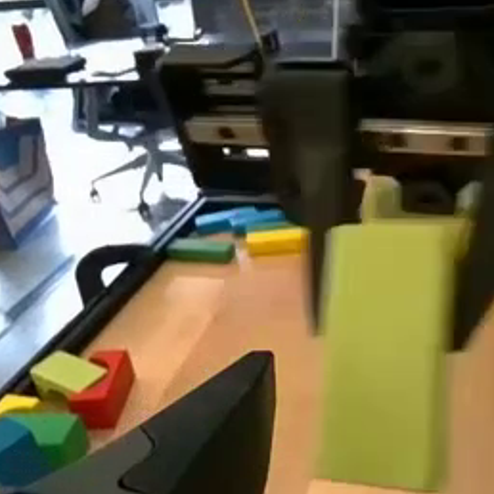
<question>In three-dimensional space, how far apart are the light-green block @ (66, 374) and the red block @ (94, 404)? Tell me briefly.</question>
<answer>They're about 44 millimetres apart.</answer>
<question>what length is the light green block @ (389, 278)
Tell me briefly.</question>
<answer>It's about 62 millimetres long.</answer>
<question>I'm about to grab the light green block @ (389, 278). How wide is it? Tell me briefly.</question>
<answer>It's about 29 millimetres across.</answer>
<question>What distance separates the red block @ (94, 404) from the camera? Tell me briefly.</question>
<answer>Close to 456 millimetres.</answer>
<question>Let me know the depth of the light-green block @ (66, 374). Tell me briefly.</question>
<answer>I'd say 479 millimetres.</answer>
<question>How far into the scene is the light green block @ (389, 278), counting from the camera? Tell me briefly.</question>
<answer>Around 147 millimetres.</answer>
